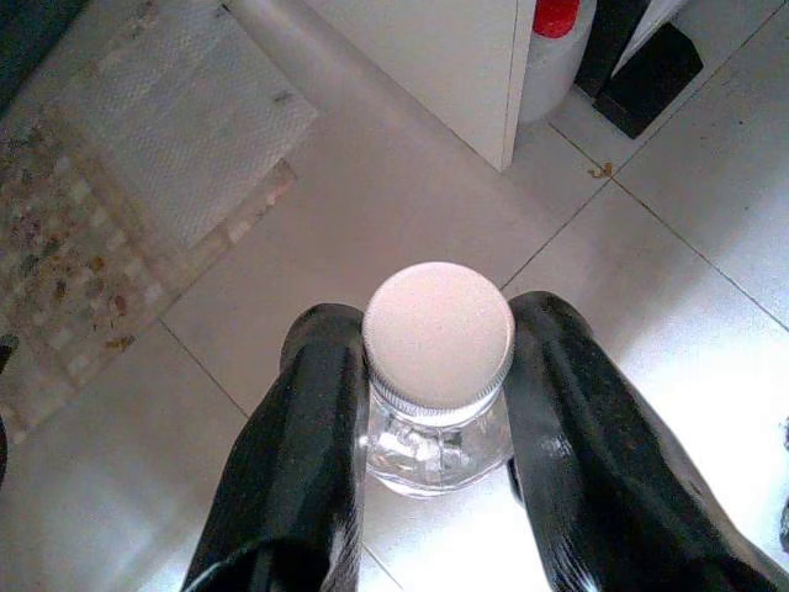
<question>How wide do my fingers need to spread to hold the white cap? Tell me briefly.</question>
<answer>2.5 centimetres</answer>
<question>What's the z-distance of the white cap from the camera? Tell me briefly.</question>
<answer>Roughly 8.7 centimetres from the viewpoint.</answer>
